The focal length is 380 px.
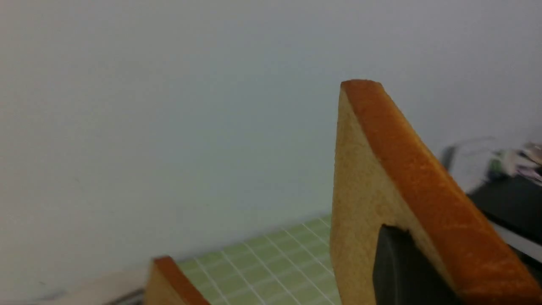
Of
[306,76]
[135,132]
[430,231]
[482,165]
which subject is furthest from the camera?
[482,165]

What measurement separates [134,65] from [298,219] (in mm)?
479

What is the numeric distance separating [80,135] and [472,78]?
0.921m

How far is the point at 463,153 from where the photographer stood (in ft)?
3.672

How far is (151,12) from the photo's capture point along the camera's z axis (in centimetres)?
44.9

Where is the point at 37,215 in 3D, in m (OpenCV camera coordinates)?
(-0.303, 0.075, 0.495)

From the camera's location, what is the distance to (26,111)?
42.1 centimetres

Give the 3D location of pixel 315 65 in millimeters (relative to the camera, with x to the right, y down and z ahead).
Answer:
(72, -157, 651)

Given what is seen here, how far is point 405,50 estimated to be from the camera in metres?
0.776

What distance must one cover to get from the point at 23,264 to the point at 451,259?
0.581 metres

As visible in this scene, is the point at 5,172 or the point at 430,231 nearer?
the point at 430,231

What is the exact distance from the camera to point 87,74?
0.441 meters

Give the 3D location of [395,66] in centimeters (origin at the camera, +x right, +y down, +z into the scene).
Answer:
(24.9, -18.6, 78.3)

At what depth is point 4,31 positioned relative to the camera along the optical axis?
1.230 ft

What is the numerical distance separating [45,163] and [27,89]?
0.098 metres

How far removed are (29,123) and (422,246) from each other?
459 millimetres

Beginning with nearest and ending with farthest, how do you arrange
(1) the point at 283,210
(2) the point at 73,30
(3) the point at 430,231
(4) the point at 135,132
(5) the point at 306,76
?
(3) the point at 430,231 → (2) the point at 73,30 → (4) the point at 135,132 → (5) the point at 306,76 → (1) the point at 283,210

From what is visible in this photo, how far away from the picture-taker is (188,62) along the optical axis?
509mm

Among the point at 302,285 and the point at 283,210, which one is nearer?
the point at 302,285

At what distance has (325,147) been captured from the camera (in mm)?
775

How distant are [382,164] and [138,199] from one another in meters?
0.513

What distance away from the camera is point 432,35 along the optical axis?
2.639 feet

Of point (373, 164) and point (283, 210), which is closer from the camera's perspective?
point (373, 164)
